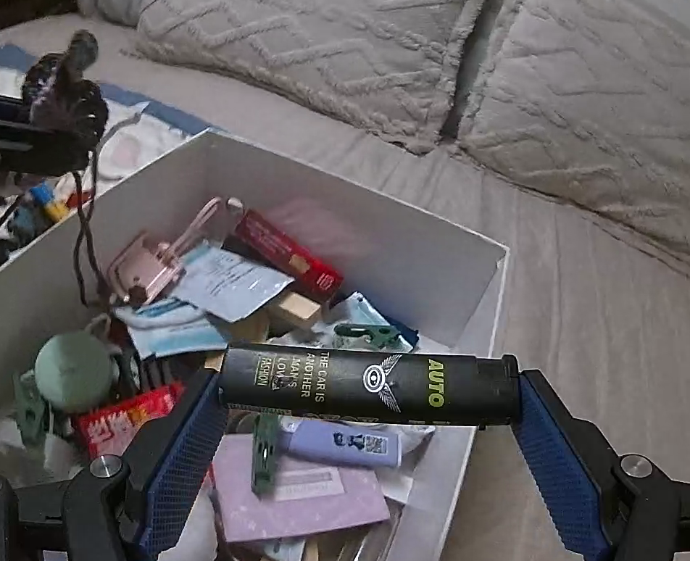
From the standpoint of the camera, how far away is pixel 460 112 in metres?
0.69

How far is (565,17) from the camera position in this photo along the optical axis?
0.54 meters

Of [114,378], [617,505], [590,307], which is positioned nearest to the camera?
[617,505]

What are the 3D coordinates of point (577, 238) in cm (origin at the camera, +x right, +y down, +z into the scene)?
(33.7, -5.9, 58.5)

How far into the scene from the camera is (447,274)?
0.33 m

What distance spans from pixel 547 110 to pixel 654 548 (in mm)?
662

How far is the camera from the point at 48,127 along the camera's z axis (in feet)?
0.45

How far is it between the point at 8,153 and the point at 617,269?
26.13 inches

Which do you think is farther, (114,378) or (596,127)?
(596,127)

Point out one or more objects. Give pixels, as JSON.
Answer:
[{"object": "white rectangular bin", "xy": [483, 281]}]

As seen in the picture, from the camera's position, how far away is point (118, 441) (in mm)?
198

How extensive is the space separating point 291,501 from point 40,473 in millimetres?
149

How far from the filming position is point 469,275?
325 mm

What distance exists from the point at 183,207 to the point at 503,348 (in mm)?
314

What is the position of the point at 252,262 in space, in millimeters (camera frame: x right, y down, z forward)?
(-70, -13, 334)

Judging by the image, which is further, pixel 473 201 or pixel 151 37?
pixel 151 37

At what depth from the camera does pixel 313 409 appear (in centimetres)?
10.5

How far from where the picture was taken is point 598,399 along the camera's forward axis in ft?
1.22
